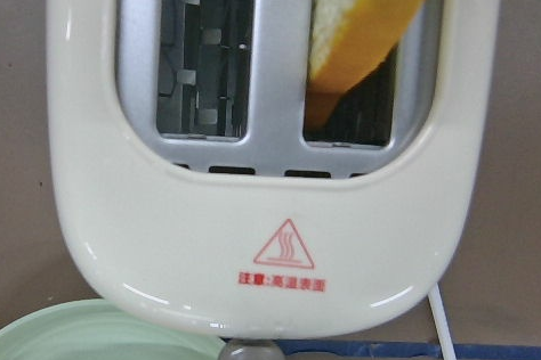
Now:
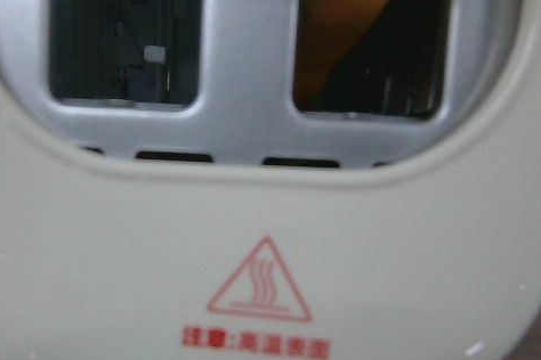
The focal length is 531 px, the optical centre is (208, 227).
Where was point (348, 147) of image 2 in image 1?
[336, 164]
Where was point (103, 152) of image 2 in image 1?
[189, 167]
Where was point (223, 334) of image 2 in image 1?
[262, 276]
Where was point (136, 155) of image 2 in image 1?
[209, 169]
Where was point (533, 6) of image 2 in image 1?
[442, 83]
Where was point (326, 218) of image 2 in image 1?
[323, 206]
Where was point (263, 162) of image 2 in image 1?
[285, 173]
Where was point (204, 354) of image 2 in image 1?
[251, 289]
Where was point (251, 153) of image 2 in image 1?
[278, 167]
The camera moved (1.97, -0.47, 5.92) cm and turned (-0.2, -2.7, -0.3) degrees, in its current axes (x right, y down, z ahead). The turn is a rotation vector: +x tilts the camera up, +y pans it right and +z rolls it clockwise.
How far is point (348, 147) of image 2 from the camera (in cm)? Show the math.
Same point in image 1: (336, 164)
Lens distortion: small
With the camera's turn undone = (336, 164) rotated by (0.2, 2.7, 0.3) degrees = (363, 162)
Parallax in x = 363 - 348 = 15 px
Pixels from centre = 363 - 208 = 155 px
Depth = (focal length × move right - pixels from centre × move ahead) / parallax = (531 × 1.97 - 155 × 5.92) / 15 = (1046.07 - 917.6) / 15 = 128.47 / 15 = 8.6 cm
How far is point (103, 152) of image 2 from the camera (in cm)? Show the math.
Same point in image 1: (189, 167)
Lens distortion: small
With the camera's turn undone = (189, 167) rotated by (0.2, 2.7, 0.3) degrees = (214, 165)
Parallax in x = 214 - 103 = 111 px
Pixels from centre = 214 - 208 = 6 px
Depth = (focal length × move right - pixels from centre × move ahead) / parallax = (531 × 1.97 - 6 × 5.92) / 111 = (1046.07 - 35.52) / 111 = 1010.55 / 111 = 9.1 cm
